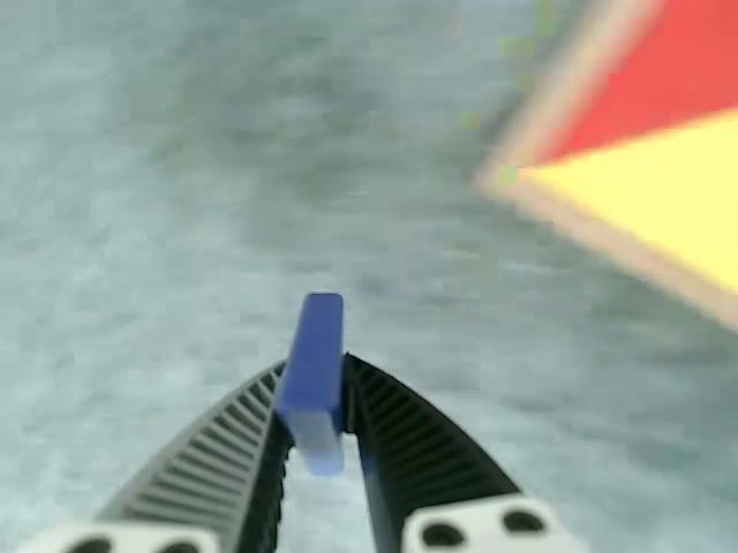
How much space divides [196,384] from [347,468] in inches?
2.82

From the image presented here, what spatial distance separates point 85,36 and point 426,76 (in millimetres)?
114

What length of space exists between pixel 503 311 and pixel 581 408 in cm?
5.0

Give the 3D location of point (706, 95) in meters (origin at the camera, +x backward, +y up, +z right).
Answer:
(-0.150, 0.053, 0.097)

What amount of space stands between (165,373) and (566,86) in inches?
7.18

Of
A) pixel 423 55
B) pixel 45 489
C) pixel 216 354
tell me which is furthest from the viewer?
pixel 45 489

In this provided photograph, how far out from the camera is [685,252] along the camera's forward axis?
16.6 centimetres

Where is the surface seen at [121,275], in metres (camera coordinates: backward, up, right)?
(-0.202, 0.001, -0.095)

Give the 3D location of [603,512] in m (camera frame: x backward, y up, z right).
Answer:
(-0.212, -0.094, 0.096)

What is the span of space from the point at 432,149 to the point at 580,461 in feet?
0.44

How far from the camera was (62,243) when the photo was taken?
201mm

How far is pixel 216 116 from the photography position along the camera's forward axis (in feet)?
0.58

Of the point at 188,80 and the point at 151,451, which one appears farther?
the point at 151,451

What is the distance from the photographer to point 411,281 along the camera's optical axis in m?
0.19

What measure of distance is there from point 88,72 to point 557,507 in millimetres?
240

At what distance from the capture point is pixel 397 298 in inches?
7.49

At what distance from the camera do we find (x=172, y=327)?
20.7cm

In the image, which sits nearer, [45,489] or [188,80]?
[188,80]

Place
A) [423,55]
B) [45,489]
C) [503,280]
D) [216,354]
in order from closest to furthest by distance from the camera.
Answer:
[423,55] < [503,280] < [216,354] < [45,489]

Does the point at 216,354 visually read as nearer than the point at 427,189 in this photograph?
No

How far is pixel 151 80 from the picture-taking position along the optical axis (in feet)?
0.58

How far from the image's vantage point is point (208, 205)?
18.8 centimetres

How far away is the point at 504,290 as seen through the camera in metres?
0.18
